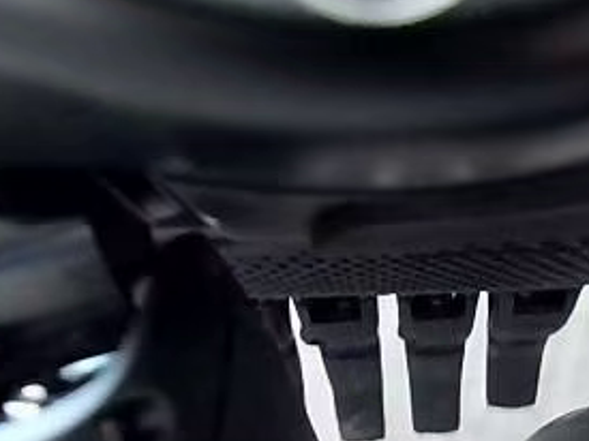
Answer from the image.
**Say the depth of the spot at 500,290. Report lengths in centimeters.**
It's roughly 8.8 centimeters from the lens.

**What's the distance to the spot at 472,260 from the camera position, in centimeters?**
Depth: 8.0 centimeters.

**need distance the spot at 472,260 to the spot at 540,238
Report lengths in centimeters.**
Looks like 0.9 centimeters.

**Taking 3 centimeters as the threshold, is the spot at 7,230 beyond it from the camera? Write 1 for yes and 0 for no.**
1

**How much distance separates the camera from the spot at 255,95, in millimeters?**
Maybe 57 millimeters.

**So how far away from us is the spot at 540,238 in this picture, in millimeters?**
Roughly 76 millimeters from the viewpoint.

